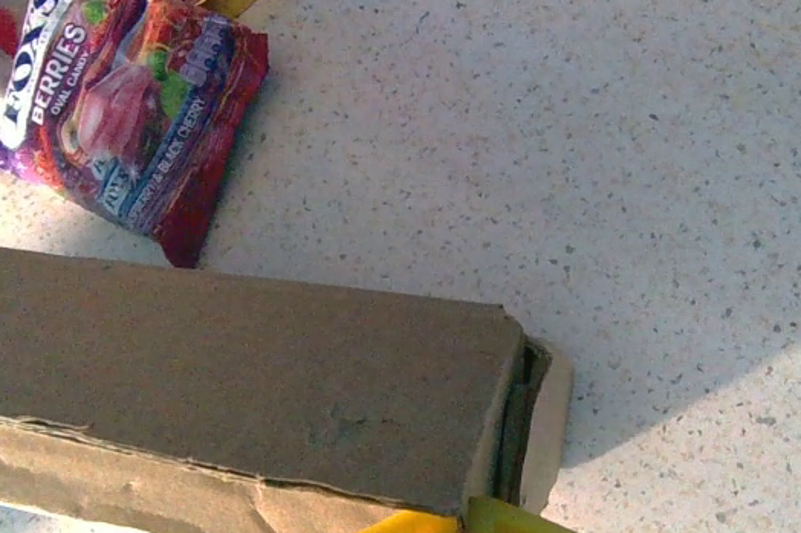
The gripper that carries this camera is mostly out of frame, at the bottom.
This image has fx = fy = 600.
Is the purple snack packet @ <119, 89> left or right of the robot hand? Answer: left
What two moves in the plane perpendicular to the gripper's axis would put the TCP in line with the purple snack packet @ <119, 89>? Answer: left: 16.4 cm, then up: 4.1 cm
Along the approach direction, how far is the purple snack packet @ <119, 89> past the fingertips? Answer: ~23.2 cm
